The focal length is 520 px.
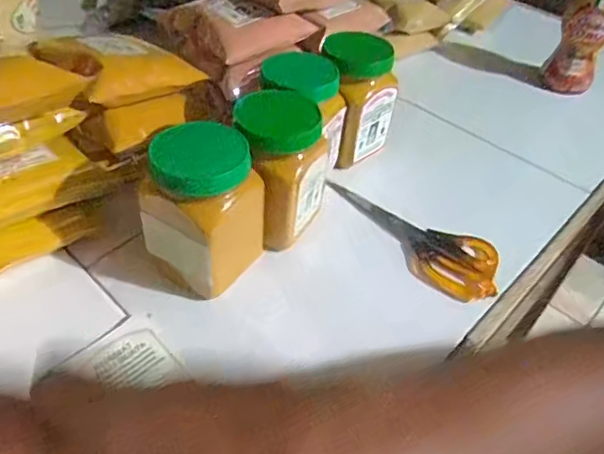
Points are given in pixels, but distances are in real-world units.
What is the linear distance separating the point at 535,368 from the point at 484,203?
268 millimetres

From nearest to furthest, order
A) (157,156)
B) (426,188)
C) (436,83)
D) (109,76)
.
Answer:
(157,156) < (109,76) < (426,188) < (436,83)

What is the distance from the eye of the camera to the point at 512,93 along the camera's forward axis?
0.662 m

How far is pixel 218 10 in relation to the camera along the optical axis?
0.497 meters

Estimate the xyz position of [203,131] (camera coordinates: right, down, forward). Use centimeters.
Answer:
(-6.3, -6.2, 33.6)

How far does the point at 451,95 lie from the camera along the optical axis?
2.348 feet

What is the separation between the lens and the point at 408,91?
2.415 ft

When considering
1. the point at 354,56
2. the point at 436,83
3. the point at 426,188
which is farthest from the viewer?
the point at 436,83

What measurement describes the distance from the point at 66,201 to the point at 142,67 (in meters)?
0.123

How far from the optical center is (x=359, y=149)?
1.615ft

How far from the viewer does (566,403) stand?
1.057ft

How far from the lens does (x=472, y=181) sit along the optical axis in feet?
1.926

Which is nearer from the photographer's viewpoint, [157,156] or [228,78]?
[157,156]

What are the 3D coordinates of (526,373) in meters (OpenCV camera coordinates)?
(0.149, 0.097, 0.346)

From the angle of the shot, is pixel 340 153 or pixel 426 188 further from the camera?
pixel 426 188

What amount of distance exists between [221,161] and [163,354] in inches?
5.14

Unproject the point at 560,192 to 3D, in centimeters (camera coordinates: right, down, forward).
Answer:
(25.6, -3.4, 51.9)

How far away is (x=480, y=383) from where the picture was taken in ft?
1.175

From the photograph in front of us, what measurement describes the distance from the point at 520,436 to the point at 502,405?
21 millimetres

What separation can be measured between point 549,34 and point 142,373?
29.32 inches

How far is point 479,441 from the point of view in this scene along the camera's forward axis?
1.150 feet

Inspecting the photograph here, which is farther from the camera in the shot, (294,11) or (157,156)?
(294,11)

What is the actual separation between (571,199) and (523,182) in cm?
5.0
